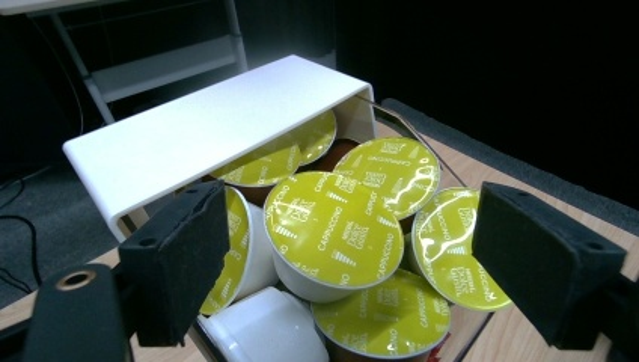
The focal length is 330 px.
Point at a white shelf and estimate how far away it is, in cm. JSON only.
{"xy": [204, 128], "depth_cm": 14.8}
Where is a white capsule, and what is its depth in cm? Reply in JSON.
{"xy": [259, 332], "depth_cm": 11.0}
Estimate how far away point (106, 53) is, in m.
1.57
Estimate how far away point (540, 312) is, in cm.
7.3
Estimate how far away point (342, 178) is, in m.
0.14
